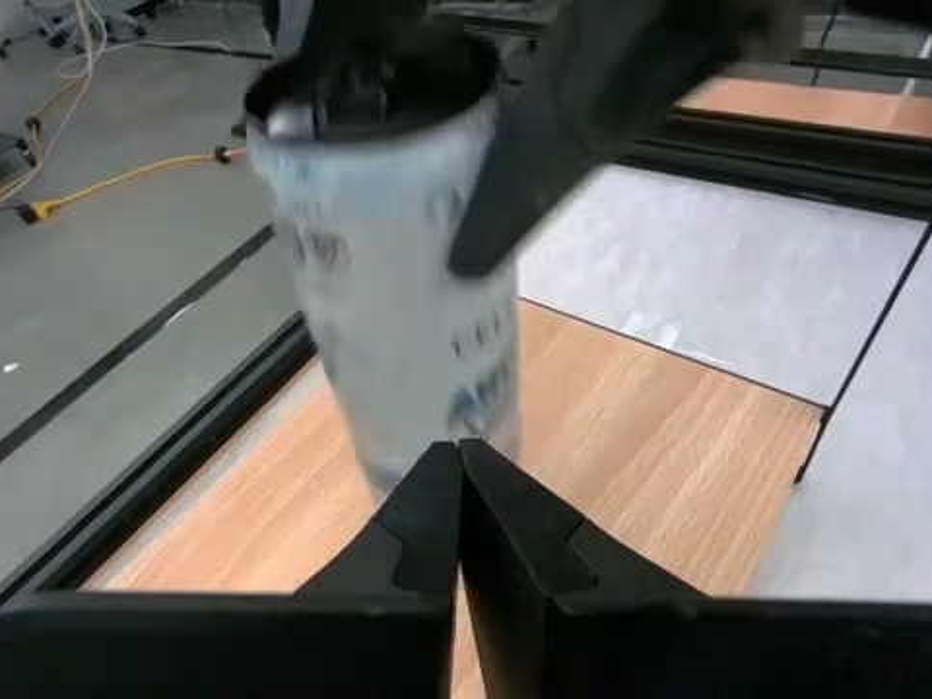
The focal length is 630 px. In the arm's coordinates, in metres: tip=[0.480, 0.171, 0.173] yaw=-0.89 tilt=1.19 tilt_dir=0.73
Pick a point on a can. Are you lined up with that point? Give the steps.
Can: pixel (391, 253)
Going straight down, the gripper lands: below the picture
Gap right in the picture: about -0.007 m
Gap up in the picture: about 0.043 m
Picture right, in the arm's axes = (cos(yaw), sin(yaw)) = (cos(-0.89), sin(-0.89)) = (0.629, -0.777)
Picture up, in the arm's axes = (-sin(yaw), cos(yaw)) = (0.777, 0.629)
Move = gap right * picture right + gap up * picture up = -0.007 * (0.629, -0.777) + 0.043 * (0.777, 0.629) = (0.029, 0.032) m
Target = tip + move = (0.480, 0.171) + (0.029, 0.032) = (0.509, 0.203) m
Length of the move = sqrt(0.029^2 + 0.032^2) = 0.043 m
Lined up (within 0.02 m)? 0.043 >= 0.02, so no
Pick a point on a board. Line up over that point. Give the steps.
Board: pixel (641, 457)
Going straight down, the gripper lands: below the picture
Gap right in the picture: about 0.073 m
Gap up in the picture: about 0.092 m
Picture right, in the arm's axes = (cos(yaw), sin(yaw)) = (cos(-0.89), sin(-0.89)) = (0.629, -0.777)
Picture up, in the arm's axes = (-sin(yaw), cos(yaw)) = (0.777, 0.629)
Move = gap right * picture right + gap up * picture up = 0.073 * (0.629, -0.777) + 0.092 * (0.777, 0.629) = (0.117, 0.001) m
Target = tip + move = (0.480, 0.171) + (0.117, 0.001) = (0.597, 0.172) m
Length of the move = sqrt(0.117^2 + 0.001^2) = 0.117 m
Lined up before the move (within 0.02 m)? 0.117 >= 0.02, so no
